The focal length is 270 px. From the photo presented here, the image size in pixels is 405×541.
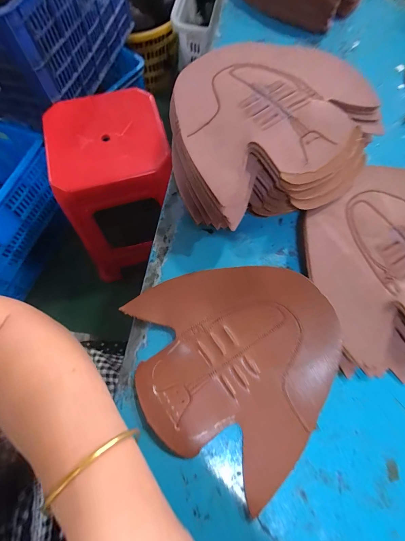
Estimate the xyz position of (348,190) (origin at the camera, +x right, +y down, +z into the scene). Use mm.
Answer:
(139, -77, 258)

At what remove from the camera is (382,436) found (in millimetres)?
217

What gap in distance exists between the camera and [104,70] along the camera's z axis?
36.57 inches

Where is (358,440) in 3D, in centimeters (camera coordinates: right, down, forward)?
(12.4, 13.6, 21.6)

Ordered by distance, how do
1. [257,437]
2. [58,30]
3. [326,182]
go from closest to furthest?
[257,437] < [326,182] < [58,30]

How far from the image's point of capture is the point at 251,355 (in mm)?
235

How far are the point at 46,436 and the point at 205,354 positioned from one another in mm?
125

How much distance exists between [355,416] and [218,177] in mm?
229

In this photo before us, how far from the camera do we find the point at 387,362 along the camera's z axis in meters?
0.23

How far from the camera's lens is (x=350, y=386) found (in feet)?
0.75

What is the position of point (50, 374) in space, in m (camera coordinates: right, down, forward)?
(-0.100, 0.069, 0.177)

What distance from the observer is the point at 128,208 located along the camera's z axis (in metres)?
0.71

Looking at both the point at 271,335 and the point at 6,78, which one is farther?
the point at 6,78

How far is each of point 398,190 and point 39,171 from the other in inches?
39.21

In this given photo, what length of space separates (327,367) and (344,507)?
0.10 metres

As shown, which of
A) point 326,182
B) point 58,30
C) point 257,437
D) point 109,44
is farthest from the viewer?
point 109,44

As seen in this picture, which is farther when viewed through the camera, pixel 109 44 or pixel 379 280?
pixel 109 44

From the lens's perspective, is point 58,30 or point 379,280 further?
point 58,30

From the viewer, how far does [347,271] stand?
0.768 ft

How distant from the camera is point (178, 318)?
24.5 centimetres

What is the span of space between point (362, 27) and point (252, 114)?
1.099 ft

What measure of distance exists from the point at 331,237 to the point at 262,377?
0.14 m

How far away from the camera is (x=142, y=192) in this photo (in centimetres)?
69.1
